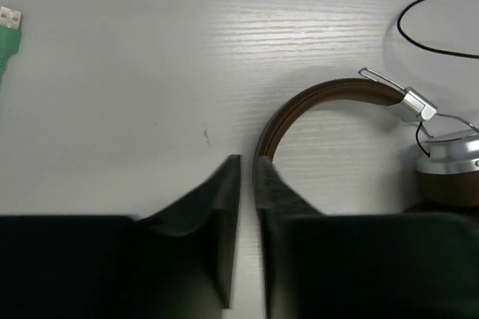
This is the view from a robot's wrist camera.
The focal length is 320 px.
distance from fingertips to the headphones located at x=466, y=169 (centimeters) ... 16
